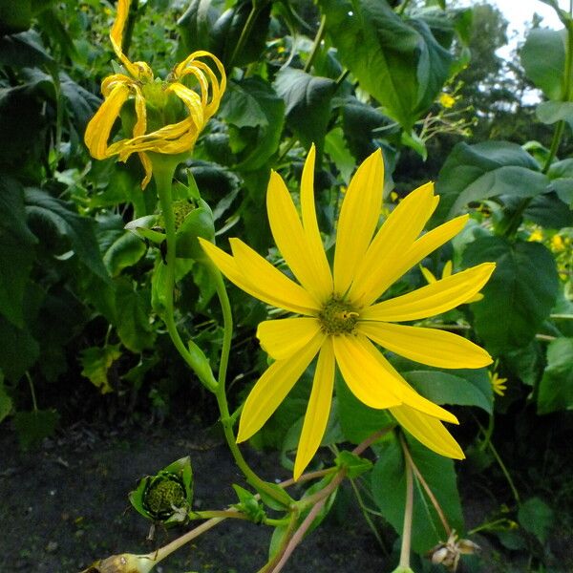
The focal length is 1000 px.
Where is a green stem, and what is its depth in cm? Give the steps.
Position in the image: (169, 222)
Endpoints: (158, 154), (211, 391)
Size in the image = sqrt((211 - 158)**2 + (391 - 154)**2) = 243 px
Actual size ~ 5.8 cm
Distance = focal length * actual size / size in the image = 1000 * 5.8 / 243 = 23.9 cm
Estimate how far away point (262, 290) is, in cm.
23.6
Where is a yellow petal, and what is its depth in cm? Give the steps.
Position in the image: (312, 224)
Endpoints: (312, 144), (328, 291)
Size in the image = sqrt((328 - 312)**2 + (291 - 144)**2) = 148 px
Actual size ~ 3.7 cm
Distance = focal length * actual size / size in the image = 1000 * 3.7 / 148 = 25.0 cm
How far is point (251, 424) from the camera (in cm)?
23.6
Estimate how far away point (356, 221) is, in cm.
24.8
